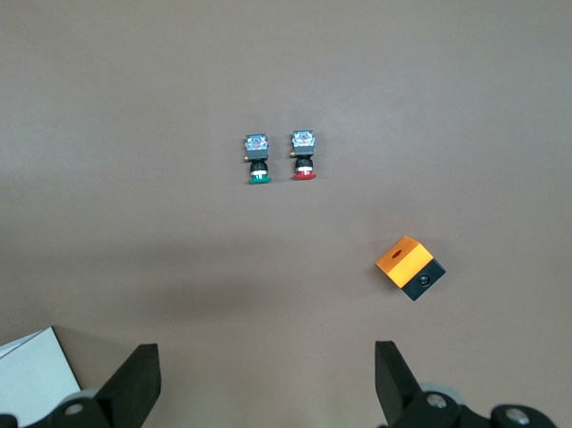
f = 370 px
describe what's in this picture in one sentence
A top-down view of a plain greyish-beige surface with two small button-like parts, an orange and black block, a white object at the lower left corner, and black gripper fingers at the bottom edge.
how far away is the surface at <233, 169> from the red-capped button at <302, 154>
12 centimetres
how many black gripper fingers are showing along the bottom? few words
Two fingers
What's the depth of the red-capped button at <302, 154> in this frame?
It's 60 centimetres away.
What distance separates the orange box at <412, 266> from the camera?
Close to 57 centimetres.
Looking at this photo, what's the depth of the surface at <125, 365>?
Looks like 14 centimetres.
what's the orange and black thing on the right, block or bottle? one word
Block
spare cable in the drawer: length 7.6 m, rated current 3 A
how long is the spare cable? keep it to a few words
7.6 m
